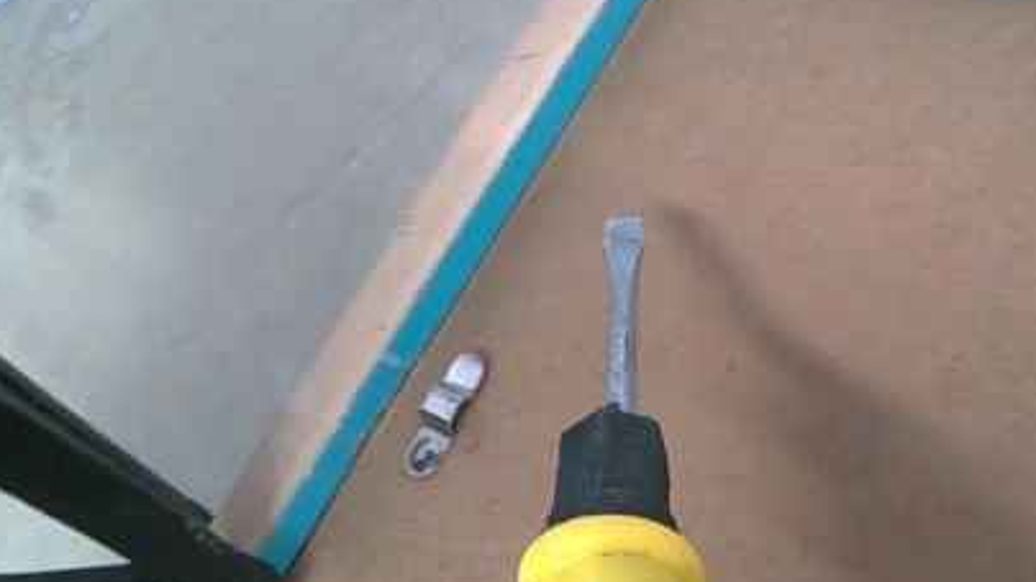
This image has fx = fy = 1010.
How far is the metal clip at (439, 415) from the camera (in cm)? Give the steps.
Real size ≈ 2.4 cm
Edge pixels: (410, 472), (473, 351)
Size in pixels = sqrt((473 - 410)^2 + (472 - 351)^2) = 136 px
Depth = focal length * real size / size in pixels = 1010 * 2.4 / 136 = 17.8 cm
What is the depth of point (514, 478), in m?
0.169
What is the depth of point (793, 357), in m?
0.155
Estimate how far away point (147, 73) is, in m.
0.280
